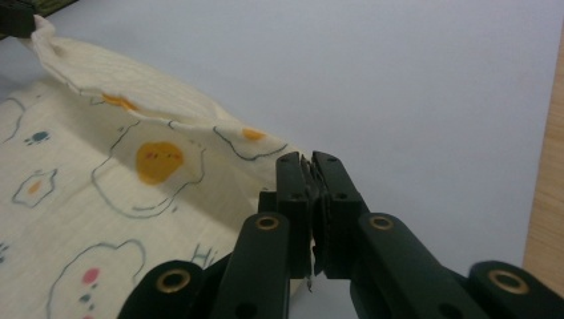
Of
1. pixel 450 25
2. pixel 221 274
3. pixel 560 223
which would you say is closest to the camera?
pixel 221 274

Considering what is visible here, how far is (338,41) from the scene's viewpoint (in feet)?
0.83

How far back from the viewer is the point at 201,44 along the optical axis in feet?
0.90

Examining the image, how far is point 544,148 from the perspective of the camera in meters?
0.17

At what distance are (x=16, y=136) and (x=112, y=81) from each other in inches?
3.60

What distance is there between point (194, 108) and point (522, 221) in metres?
0.19

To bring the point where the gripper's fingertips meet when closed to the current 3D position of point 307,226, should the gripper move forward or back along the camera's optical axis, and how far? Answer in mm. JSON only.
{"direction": "back", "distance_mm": 34}

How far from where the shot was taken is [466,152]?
173mm

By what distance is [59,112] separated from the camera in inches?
8.97

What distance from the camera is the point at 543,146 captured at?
17.2cm

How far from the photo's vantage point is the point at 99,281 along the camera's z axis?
14.5cm

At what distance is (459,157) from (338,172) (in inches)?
4.73

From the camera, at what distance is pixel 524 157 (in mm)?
168

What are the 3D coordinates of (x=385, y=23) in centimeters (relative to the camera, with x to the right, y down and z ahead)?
(9.5, -12.5, 26.3)

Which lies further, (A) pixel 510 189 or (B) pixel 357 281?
(A) pixel 510 189

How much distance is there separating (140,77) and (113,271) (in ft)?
0.43

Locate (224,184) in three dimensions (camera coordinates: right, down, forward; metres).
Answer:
(-0.034, 0.015, 0.170)

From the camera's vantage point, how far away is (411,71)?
22.0cm

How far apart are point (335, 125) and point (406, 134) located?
45 mm

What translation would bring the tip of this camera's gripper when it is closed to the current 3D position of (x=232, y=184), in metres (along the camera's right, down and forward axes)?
(-0.038, 0.008, 0.056)

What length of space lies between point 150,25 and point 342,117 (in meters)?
0.24

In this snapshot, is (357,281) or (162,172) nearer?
(357,281)

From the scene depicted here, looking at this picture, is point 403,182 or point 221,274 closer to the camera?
point 221,274

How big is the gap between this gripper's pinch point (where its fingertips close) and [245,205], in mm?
59

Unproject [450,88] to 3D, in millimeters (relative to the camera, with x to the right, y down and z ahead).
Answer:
(121, -51, 206)

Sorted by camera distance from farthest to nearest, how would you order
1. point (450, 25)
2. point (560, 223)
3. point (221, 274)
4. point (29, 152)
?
1. point (450, 25)
2. point (29, 152)
3. point (560, 223)
4. point (221, 274)

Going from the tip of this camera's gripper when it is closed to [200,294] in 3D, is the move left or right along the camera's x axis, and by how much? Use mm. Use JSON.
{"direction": "left", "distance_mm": 24}
